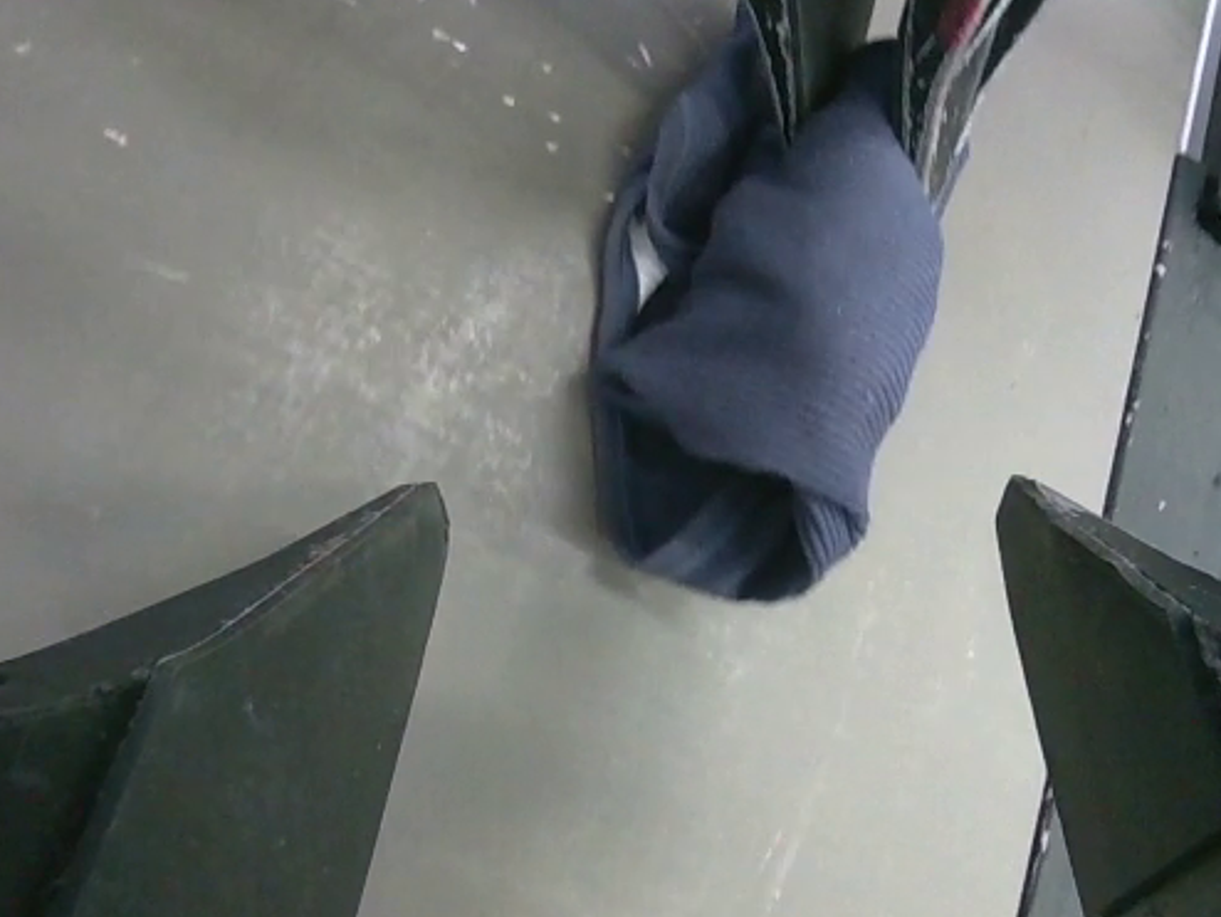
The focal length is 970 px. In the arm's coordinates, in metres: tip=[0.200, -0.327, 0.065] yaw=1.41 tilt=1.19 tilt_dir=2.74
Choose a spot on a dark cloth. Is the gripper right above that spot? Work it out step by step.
Dark cloth: pixel (750, 394)
Where the gripper would land: (584, 538)
Error right in the picture ≈ 0.014 m
Error up in the picture ≈ 0.022 m
Picture right, in the arm's axes = (cos(yaw), sin(yaw)) = (cos(1.41), sin(1.41)) = (0.160, 0.987)
Picture up, in the arm's axes = (-sin(yaw), cos(yaw)) = (-0.987, 0.160)
Move = error right × picture right + error up × picture up = 0.014 × (0.160, 0.987) + 0.022 × (-0.987, 0.160) = (-0.019, 0.017) m
New position = tip + move = (0.200, -0.327) + (-0.019, 0.017) = (0.181, -0.310) m
Distance to move = √((-0.019)² + 0.017²) = 0.025 m
Lined up (within 0.02 m)? 0.025 ≥ 0.02, so no
